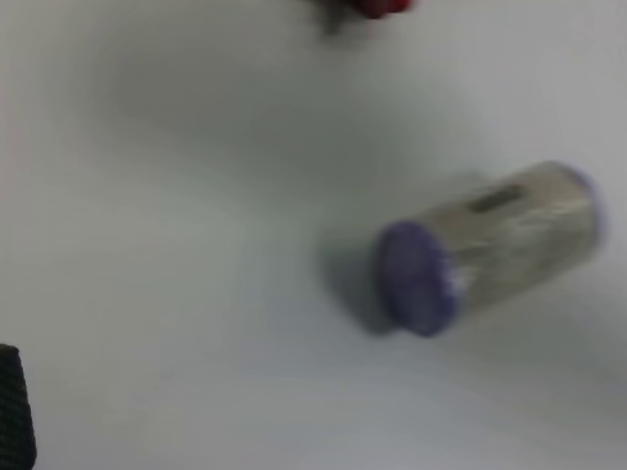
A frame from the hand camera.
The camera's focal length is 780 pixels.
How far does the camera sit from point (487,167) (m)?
Maybe 0.477 m.

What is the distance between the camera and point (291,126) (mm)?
433 mm.

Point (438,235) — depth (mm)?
Approximately 371 mm.

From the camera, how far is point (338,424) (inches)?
Point (338,424) sits about 15.5 in away.

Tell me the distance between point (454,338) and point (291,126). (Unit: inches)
Around 5.8 in.

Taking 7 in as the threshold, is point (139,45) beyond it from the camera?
Yes

